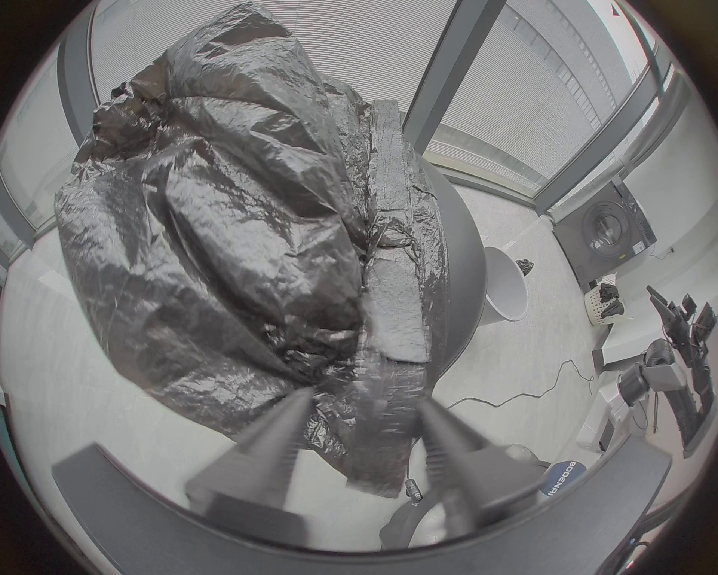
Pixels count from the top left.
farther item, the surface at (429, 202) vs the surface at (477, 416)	surface at (477, 416)
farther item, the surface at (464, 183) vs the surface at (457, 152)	surface at (464, 183)
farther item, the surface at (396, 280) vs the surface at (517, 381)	surface at (517, 381)
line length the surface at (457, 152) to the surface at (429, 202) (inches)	45
